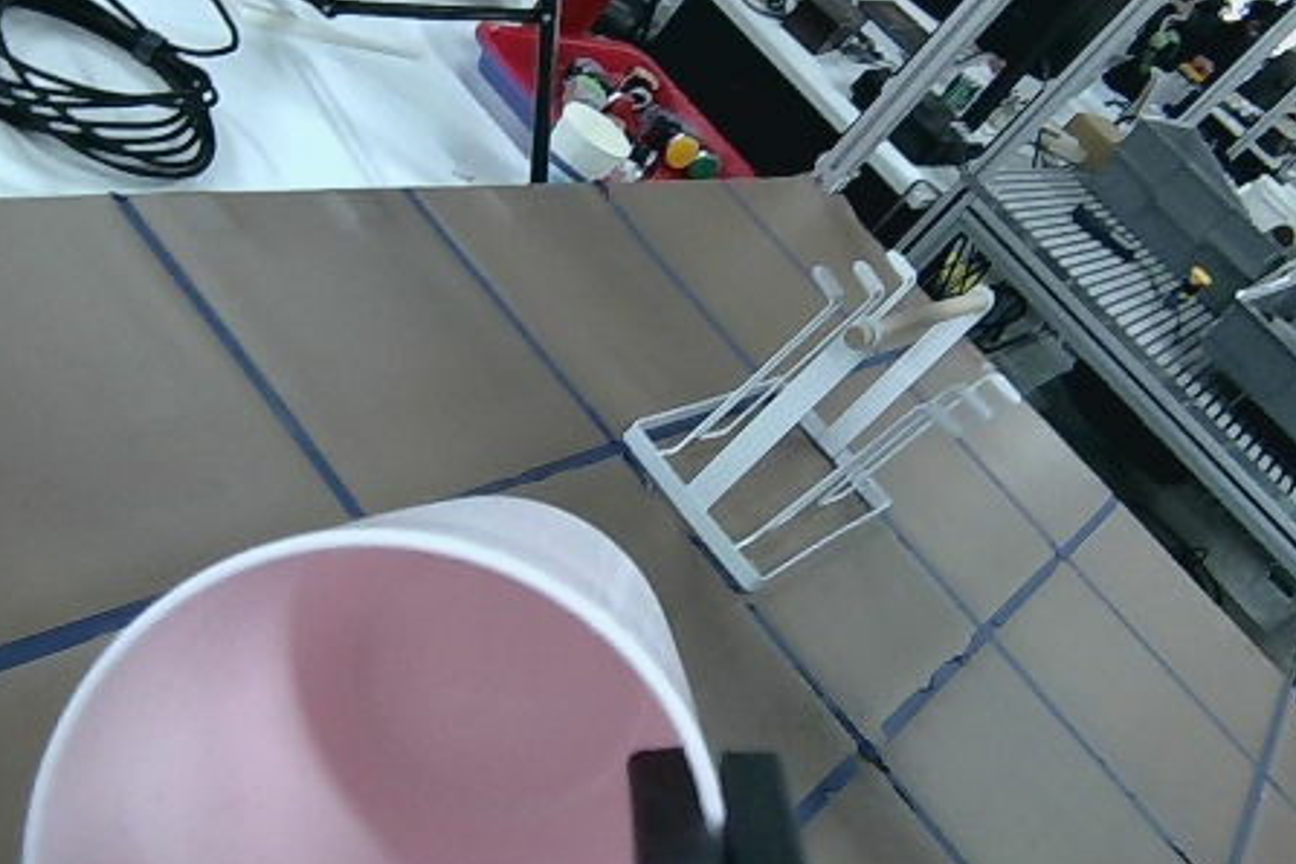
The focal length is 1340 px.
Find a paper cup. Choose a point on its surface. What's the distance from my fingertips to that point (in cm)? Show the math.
Where the fingertips would meet: at (726, 833), depth ~ 16.0 cm
Paper cup: at (355, 749), depth ~ 21.4 cm
Forward = object depth - fingertip depth = 21.4 - 16.0 = 5.4 cm
Right of the fingertips ~ -5.5 cm
Down from the fingertips ~ 0.6 cm
Distance = sqrt(forward**2 + right**2 + down**2) = sqrt(5.4**2 + (-5.5)**2 + 0.6**2) = 7.7 cm
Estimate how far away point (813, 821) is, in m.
0.727
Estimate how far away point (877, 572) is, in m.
0.969
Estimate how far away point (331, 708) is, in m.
0.212
